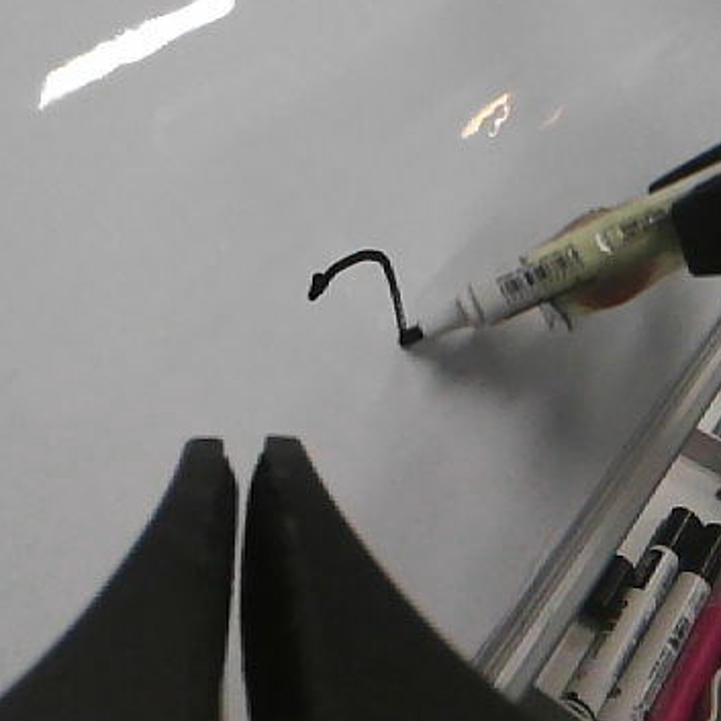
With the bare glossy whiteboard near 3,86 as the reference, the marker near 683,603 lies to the right in the picture.
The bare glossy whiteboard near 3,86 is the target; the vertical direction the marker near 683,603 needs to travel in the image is up.
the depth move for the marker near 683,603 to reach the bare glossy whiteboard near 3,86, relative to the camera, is closer
